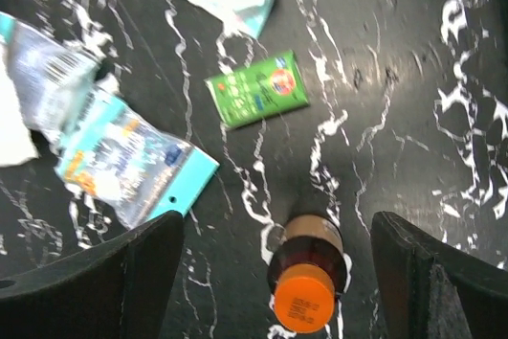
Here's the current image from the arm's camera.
Horizontally, the orange-capped bottle located at (304,280) is offset from the gripper to the right.
